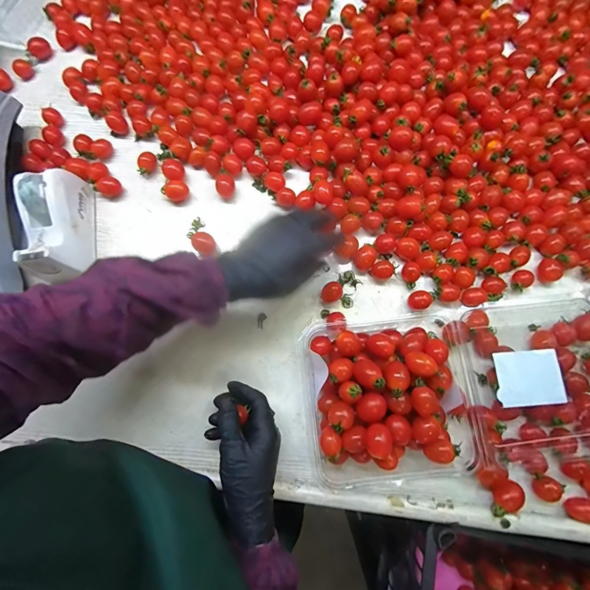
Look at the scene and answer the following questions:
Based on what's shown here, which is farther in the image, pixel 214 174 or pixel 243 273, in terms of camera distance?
pixel 214 174

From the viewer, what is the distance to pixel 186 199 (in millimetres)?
448

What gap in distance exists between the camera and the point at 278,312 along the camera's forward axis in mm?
407

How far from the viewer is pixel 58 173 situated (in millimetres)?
406

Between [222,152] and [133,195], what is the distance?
0.146 metres

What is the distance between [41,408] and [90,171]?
32.1 cm

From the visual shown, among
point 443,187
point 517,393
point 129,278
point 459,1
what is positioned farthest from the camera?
point 459,1

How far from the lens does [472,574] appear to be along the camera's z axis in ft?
1.502

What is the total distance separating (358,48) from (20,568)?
2.157 feet

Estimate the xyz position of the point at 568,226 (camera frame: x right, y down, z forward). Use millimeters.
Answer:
(352, -88, 401)

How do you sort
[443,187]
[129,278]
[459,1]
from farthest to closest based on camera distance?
[459,1]
[443,187]
[129,278]

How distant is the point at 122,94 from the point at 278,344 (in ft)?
1.461

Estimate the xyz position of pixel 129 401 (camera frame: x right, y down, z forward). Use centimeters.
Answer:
(-20.9, 13.5, 39.4)

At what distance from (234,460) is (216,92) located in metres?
0.502

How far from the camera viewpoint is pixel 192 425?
384mm

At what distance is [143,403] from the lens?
0.394 meters

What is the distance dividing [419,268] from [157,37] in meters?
0.539

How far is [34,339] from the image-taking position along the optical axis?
0.775 ft

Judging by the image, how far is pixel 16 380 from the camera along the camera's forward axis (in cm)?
23.0

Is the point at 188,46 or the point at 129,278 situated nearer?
the point at 129,278

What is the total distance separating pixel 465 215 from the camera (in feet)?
1.358

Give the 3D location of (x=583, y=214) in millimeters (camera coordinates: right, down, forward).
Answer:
(387, -108, 417)
